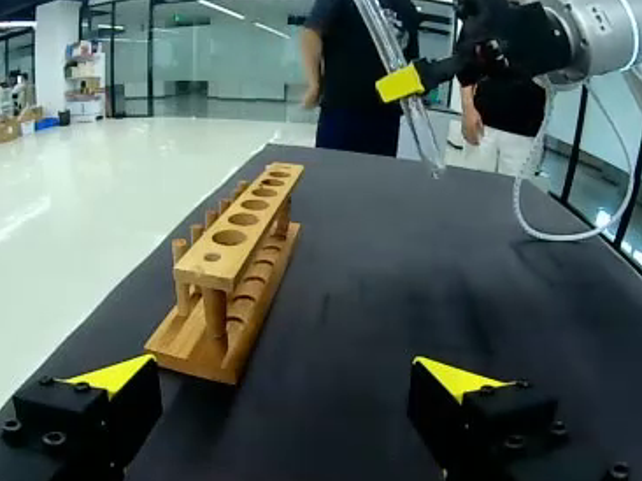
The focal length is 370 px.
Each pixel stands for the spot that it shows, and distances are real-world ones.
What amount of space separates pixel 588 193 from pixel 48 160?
6387mm

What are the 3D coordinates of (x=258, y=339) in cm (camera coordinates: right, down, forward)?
(-4.8, 7.7, 27.8)

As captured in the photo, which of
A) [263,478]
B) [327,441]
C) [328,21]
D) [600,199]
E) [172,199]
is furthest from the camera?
[600,199]

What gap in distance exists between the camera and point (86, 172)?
3237 millimetres

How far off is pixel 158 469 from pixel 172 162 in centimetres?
373.1

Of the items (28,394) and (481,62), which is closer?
(28,394)

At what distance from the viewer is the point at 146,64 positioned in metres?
5.346

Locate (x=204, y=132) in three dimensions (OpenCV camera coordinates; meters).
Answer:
(-1.478, -1.373, 4.404)

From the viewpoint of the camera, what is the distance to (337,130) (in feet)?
4.615

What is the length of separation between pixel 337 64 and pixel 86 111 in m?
5.899

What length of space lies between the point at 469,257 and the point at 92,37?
7.241m

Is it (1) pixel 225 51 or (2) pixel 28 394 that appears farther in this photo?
(1) pixel 225 51

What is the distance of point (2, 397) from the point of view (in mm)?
889

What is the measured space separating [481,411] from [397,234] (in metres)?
0.427

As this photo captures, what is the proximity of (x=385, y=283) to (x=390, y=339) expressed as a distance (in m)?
0.090

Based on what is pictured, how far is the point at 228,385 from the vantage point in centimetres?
23.1

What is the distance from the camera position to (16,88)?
4.399m

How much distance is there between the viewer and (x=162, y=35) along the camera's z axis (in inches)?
203.87

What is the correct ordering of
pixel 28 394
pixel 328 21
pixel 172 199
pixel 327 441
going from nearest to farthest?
pixel 28 394 < pixel 327 441 < pixel 328 21 < pixel 172 199

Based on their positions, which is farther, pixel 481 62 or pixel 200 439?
pixel 481 62

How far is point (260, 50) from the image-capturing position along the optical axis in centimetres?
541.0

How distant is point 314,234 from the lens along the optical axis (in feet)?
1.539

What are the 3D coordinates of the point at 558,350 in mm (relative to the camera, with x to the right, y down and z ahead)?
(216, 100, 274)
